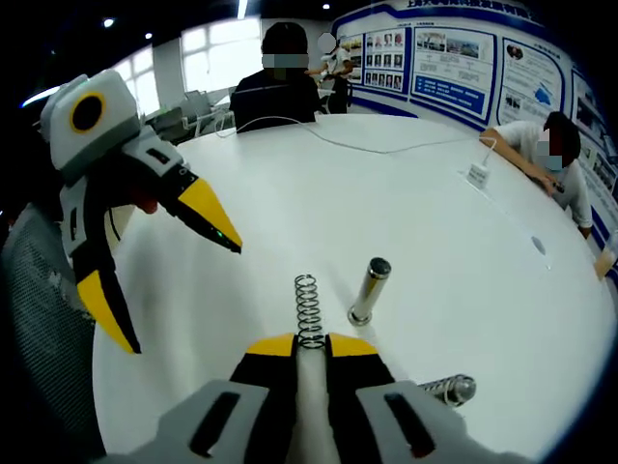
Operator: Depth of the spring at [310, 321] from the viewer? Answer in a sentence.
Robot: From the lens, the spring at [310, 321] is about 13.1 cm away.
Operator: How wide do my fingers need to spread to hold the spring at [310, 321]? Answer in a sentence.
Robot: The physical width of the spring at [310, 321] comes out to 1.6 cm.
